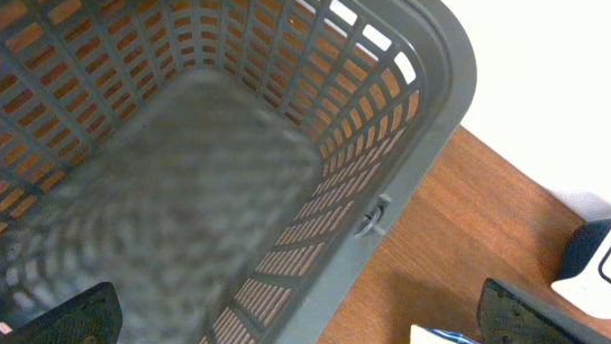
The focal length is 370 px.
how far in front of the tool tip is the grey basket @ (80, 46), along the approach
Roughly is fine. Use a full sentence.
Moving straight along its axis, the tool tip reaches the level of the grey basket @ (80, 46) after 26 cm.
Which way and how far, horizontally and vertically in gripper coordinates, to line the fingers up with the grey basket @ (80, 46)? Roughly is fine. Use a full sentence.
To line the gripper up with the grey basket @ (80, 46) in its own frame, it should move 20 cm to the left and 3 cm up.
